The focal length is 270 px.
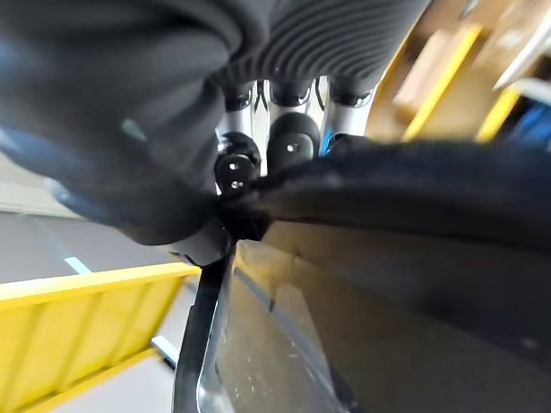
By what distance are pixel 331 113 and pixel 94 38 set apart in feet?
0.280

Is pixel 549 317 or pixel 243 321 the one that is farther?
pixel 243 321

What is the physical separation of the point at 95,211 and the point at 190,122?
0.111 ft

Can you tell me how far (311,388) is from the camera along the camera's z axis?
0.062m

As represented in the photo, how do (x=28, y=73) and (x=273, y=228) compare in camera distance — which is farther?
(x=273, y=228)

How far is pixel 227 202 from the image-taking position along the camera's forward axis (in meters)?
0.086

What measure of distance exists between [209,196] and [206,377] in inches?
2.42

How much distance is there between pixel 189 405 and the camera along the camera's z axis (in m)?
0.093

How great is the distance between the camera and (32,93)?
46 millimetres

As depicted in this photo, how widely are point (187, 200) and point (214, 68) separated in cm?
3.4

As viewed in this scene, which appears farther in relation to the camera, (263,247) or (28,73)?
(263,247)

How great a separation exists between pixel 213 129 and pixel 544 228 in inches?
2.49

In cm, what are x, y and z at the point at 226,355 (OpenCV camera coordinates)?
(-1.6, 4.8, 8.6)

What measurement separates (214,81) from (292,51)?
0.79 inches

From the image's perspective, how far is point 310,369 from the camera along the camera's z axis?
6.2 cm

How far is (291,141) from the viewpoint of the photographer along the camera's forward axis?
0.109 meters

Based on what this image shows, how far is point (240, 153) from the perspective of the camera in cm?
11.4

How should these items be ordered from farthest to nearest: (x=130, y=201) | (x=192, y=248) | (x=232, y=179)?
1. (x=232, y=179)
2. (x=192, y=248)
3. (x=130, y=201)

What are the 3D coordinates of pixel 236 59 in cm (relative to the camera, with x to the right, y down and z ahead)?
(-0.9, -3.3, 6.1)

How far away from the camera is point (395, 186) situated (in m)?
0.048

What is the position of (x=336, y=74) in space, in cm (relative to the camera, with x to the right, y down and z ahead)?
(1.6, -3.5, 7.5)

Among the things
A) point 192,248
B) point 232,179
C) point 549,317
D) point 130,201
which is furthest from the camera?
point 232,179

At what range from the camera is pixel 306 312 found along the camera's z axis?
0.208ft
